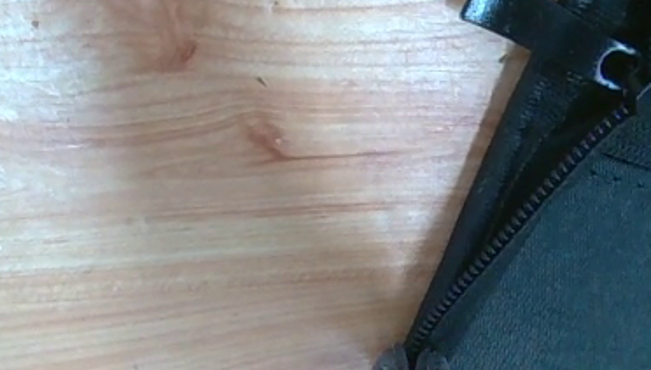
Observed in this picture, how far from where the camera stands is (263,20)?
0.384 ft

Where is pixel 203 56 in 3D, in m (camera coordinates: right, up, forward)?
(-0.018, 0.019, 0.119)

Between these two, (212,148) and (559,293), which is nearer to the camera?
(212,148)

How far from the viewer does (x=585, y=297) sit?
14.6 cm

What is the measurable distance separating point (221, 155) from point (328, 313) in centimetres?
3.8

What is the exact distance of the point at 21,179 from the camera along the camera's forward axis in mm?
124

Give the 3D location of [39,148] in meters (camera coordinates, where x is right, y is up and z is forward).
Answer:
(-0.043, 0.005, 0.122)

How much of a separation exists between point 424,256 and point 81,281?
0.197ft

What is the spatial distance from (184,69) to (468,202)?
0.053 meters

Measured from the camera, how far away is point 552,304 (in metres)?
0.146

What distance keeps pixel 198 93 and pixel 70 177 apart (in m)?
0.024

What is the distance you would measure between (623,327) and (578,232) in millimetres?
28

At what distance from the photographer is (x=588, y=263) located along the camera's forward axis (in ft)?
0.467

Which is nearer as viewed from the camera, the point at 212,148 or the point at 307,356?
the point at 212,148

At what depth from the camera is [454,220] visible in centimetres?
13.8

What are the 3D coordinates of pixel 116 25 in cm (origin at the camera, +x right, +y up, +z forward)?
(-2.9, 2.2, 11.5)

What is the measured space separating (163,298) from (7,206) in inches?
1.15

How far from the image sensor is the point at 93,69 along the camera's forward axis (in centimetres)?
11.7

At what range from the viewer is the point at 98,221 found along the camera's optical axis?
12.8 centimetres

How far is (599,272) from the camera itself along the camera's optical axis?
144 mm
